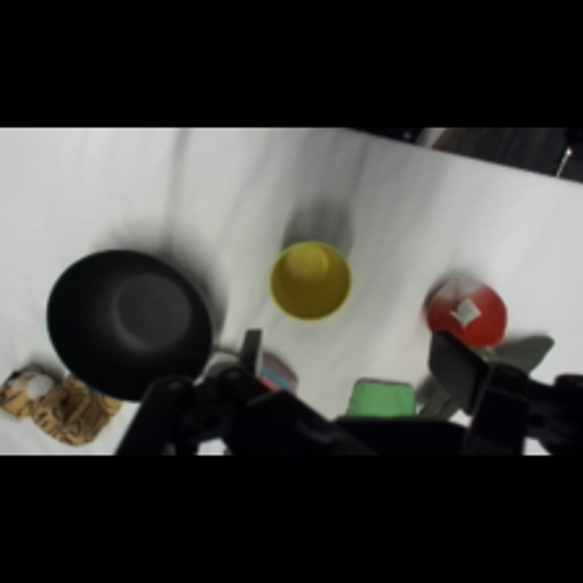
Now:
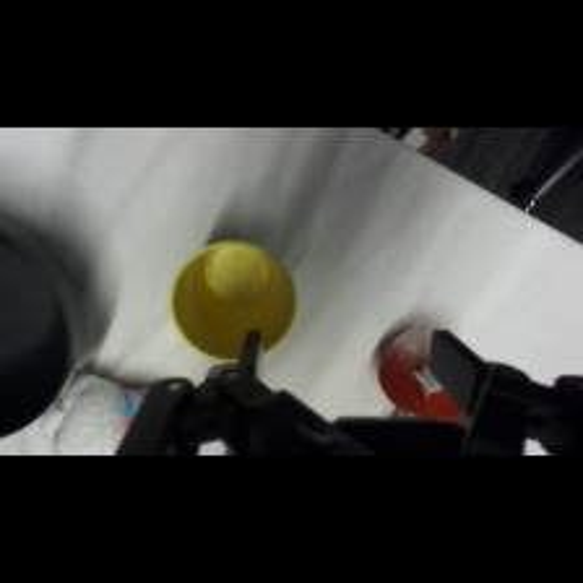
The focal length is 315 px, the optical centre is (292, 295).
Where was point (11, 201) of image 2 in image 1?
[159, 244]
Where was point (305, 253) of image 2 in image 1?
[353, 240]
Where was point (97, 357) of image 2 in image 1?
[221, 339]
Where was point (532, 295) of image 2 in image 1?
[554, 237]
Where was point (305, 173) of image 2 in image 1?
[343, 182]
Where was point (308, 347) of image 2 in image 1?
[367, 310]
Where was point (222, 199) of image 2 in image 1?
[288, 213]
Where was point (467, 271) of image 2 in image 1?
[488, 229]
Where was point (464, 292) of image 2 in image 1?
[489, 246]
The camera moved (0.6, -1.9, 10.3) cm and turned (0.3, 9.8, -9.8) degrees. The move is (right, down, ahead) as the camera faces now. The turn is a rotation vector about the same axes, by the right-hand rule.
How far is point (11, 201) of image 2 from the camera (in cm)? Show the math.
In image 1: (159, 244)
Lens distortion: small
With the camera's turn undone = (159, 244) rotated by (-0.3, -9.8, 9.8) degrees = (102, 212)
Parallax in x = 102 − 11 = 91 px
Pixels from centre = 102 − 292 = -190 px
Depth = (focal length × move right − pixels from centre × move ahead) ÷ parallax = (315 × 0.6 − (-190) × 10.3) ÷ 91 = (189 − (-1957)) ÷ 91 = 2146 ÷ 91 = 23.6 cm
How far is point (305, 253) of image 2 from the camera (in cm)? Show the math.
In image 1: (353, 240)
Lens distortion: small
With the camera's turn undone = (353, 240) rotated by (-0.3, -9.8, 9.8) degrees = (307, 249)
Parallax in y = 249 − 253 = -4 px, too small to triangulate
Depth by eye ≈ 27.5 cm
